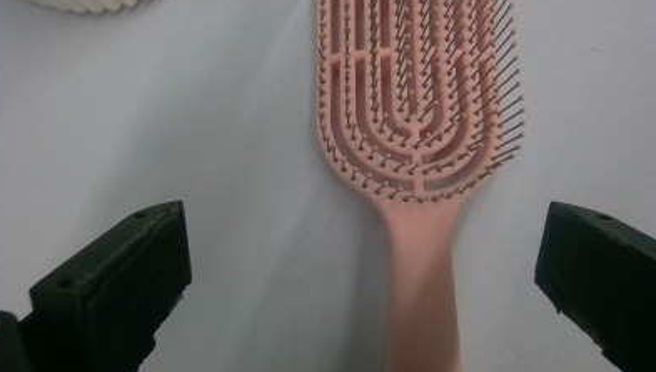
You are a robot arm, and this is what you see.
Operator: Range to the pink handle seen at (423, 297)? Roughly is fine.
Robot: I'd estimate 11 cm.
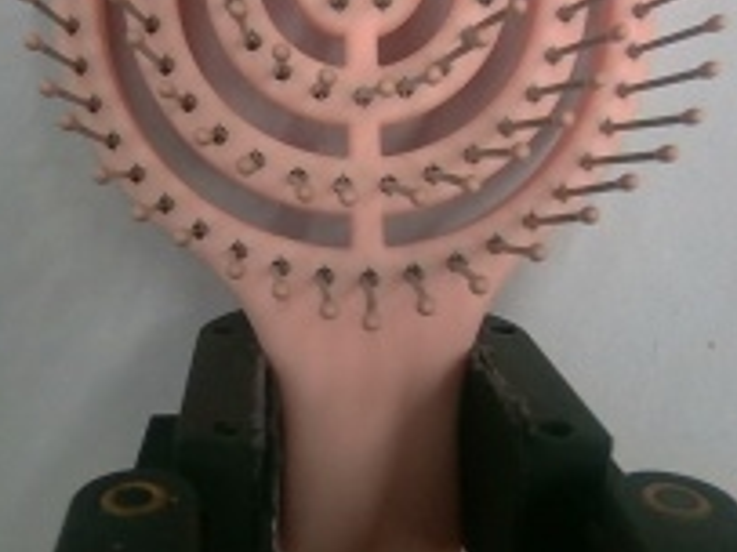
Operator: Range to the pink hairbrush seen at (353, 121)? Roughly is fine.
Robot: I'd estimate 8 cm.
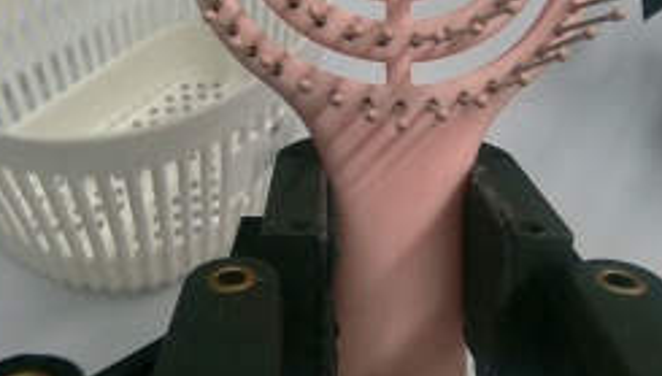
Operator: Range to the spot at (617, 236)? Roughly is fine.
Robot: I'd estimate 30 cm.
